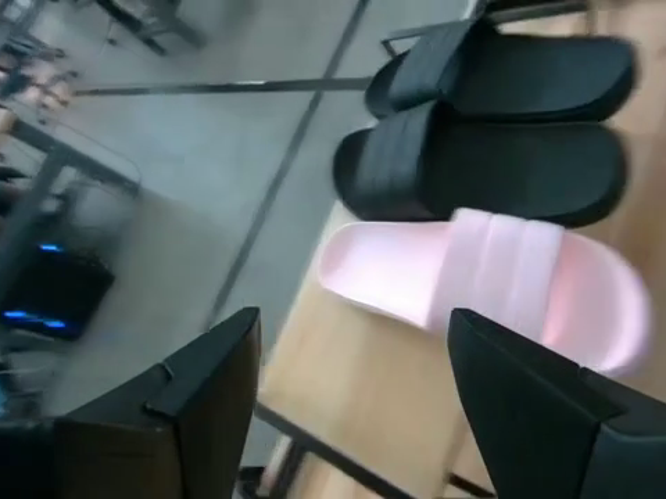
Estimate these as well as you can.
what is distance between the pink slide at (502, 283) and pixel (382, 218)
Answer in a sentence.
=> Measured point to point, the pink slide at (502, 283) and pixel (382, 218) are 0.144 meters apart.
what is distance of the shelf at (335, 381) to the camera
Answer in a sentence.
=> From the lens, the shelf at (335, 381) is about 0.413 meters away.
The pink slide at (502, 283) — depth? Answer in a sentence.
=> As far as I can tell, the pink slide at (502, 283) is 0.298 meters from the camera.
Which one is more in the foreground, pixel (25, 362) or pixel (396, 130)? Answer in a sentence.
=> Between pixel (25, 362) and pixel (396, 130), the lens is nearest to pixel (396, 130).
Quick one: depth of pixel (42, 373)? Answer in a sentence.
=> Seen from the camera, pixel (42, 373) lies at a depth of 2.797 meters.
